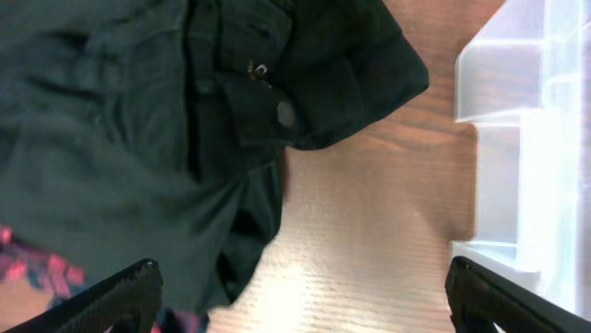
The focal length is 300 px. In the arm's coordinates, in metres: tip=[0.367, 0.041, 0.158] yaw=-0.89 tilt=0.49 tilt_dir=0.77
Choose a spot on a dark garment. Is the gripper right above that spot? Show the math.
Dark garment: pixel (265, 61)
Where the gripper would land: (304, 210)
Error right in the image ≈ -0.027 m
Error up in the image ≈ 0.110 m
Image right, in the arm's axes = (cos(yaw), sin(yaw)) = (cos(-0.89), sin(-0.89)) = (0.629, -0.777)
Image up, in the arm's axes = (-sin(yaw), cos(yaw)) = (0.777, 0.629)
Move = error right × image right + error up × image up = -0.027 × (0.629, -0.777) + 0.110 × (0.777, 0.629) = (0.068, 0.090) m
Target = tip + move = (0.367, 0.041) + (0.068, 0.090) = (0.435, 0.131) m
Distance to move = √(0.068² + 0.090²) = 0.113 m
Lined up (within 0.02 m)? 0.113 ≥ 0.02, so no
